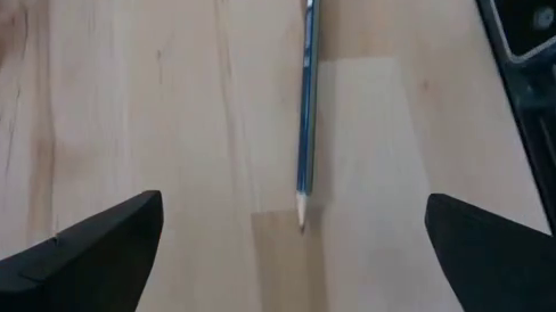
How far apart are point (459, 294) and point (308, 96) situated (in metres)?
0.109

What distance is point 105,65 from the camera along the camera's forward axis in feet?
0.578

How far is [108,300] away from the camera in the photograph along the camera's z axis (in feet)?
0.252

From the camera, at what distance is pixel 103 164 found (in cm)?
16.6

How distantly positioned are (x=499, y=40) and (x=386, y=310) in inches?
5.75

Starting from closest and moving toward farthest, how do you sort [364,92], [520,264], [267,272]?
[520,264] < [267,272] < [364,92]

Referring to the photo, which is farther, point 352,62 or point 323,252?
point 352,62

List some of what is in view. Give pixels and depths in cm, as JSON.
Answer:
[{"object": "blue pencil", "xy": [305, 98], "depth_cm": 17.7}]

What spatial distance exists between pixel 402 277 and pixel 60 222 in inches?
5.98

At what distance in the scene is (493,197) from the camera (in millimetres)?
175

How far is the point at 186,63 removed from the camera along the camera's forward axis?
18.0cm

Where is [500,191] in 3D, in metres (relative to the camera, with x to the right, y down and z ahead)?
(0.105, 0.017, 0.177)

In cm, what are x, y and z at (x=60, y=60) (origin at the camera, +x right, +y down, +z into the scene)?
(-10.6, -4.6, 17.5)

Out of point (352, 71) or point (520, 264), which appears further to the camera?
point (352, 71)

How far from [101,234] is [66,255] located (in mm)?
10

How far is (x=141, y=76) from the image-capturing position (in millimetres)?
176

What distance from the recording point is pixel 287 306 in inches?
6.25

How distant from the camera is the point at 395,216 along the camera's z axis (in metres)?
0.170
